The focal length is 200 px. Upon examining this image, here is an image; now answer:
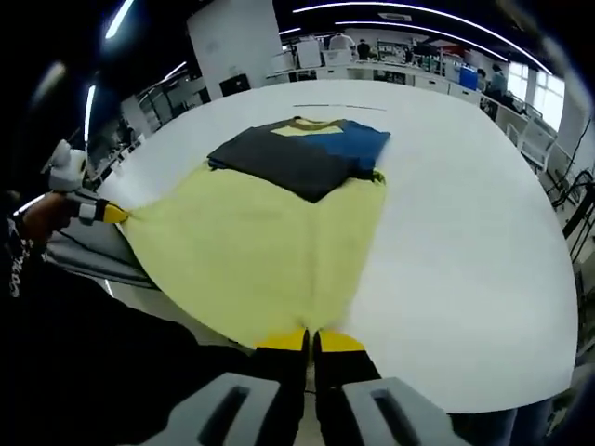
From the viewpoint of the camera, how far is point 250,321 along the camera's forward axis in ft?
0.417

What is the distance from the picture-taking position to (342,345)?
88 millimetres

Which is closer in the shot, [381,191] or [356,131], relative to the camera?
[381,191]

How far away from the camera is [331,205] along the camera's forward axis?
0.667ft

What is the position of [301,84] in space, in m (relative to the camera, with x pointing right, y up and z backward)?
(-0.031, 0.839, -0.831)

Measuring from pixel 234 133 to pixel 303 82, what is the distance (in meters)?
0.770

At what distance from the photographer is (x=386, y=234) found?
18.3 centimetres

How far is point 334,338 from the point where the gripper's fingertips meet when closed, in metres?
0.033

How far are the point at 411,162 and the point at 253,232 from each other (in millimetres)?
247

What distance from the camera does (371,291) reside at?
5.99 inches

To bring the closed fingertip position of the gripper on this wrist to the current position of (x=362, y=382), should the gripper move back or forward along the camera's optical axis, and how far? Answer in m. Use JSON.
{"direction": "back", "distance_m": 0.071}

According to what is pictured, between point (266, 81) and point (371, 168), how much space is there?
2.959m

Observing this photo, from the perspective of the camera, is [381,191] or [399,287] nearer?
[399,287]

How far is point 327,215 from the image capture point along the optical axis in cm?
19.3

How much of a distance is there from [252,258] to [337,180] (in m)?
0.141

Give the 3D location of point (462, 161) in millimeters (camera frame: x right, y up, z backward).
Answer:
(273, 135, -246)

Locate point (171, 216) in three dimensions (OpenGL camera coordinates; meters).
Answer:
(-0.193, 0.030, -0.229)

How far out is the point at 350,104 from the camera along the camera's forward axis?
18.20 inches

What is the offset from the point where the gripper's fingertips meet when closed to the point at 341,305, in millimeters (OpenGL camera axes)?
(14, 5, -11)

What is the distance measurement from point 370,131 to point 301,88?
65.4 cm

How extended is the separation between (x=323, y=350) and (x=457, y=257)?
0.527ft

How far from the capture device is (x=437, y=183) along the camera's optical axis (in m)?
0.218

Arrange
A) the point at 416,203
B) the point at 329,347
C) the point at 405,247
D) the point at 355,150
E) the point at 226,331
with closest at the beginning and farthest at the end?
the point at 329,347, the point at 226,331, the point at 405,247, the point at 416,203, the point at 355,150

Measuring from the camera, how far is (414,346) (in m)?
0.117

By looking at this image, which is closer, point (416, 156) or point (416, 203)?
point (416, 203)

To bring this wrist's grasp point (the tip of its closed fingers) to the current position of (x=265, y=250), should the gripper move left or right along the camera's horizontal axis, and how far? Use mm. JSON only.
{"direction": "left", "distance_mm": 49}

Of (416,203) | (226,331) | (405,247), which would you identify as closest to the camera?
(226,331)
